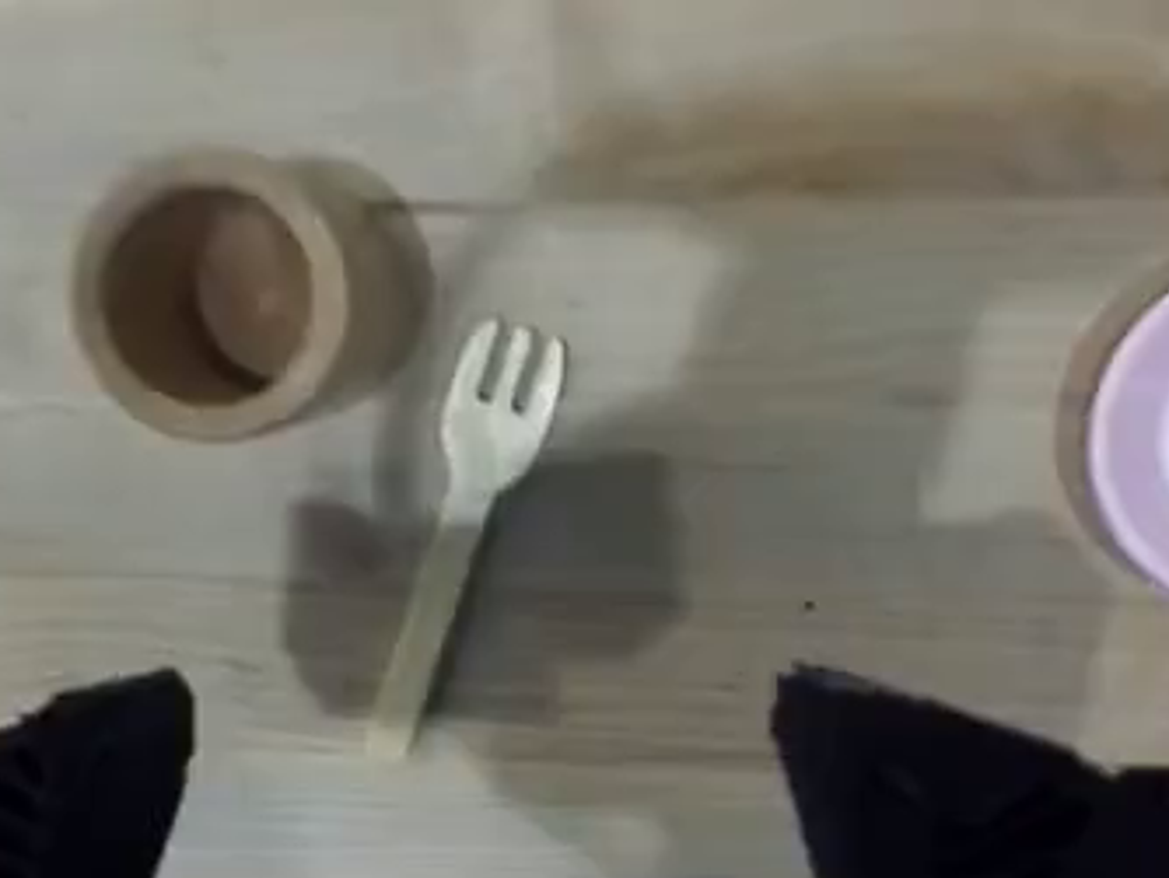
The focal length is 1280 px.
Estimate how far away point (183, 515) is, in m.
0.326
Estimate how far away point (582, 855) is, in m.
0.329
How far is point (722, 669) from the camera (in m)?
0.314
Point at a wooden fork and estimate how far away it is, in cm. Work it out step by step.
Position in the image: (463, 526)
Edges: (383, 753), (526, 325)
Apparent span = √((526 - 383)² + (753 - 325)²) = 451 px
Physical span ≈ 11.3 cm
Distance from the camera = focal length × physical span / apparent span = 1280 × 11.3 / 451 = 32.1 cm
